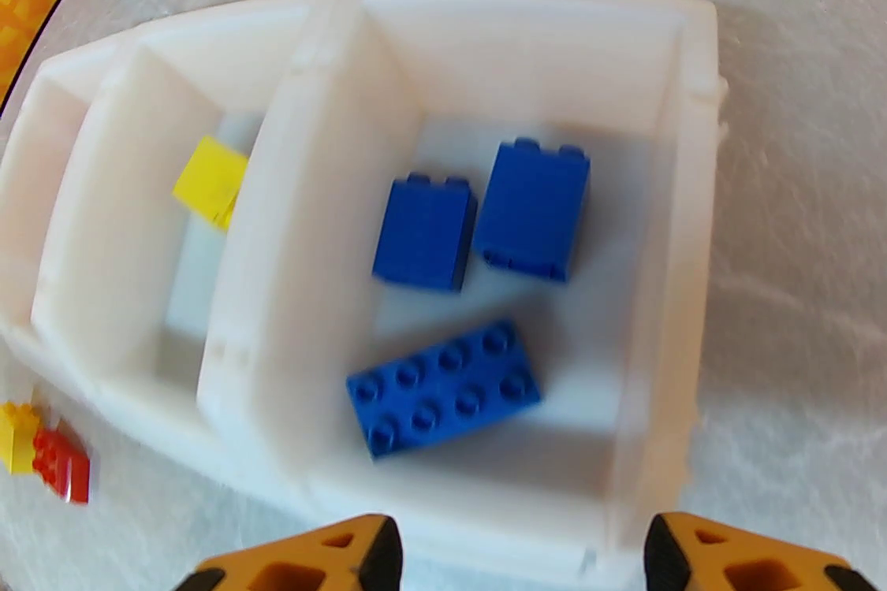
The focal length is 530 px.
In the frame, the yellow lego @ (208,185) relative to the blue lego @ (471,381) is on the left.
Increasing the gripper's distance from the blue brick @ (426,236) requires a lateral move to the right.
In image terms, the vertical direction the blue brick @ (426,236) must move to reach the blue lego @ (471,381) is down.
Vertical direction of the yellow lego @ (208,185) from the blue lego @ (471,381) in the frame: up
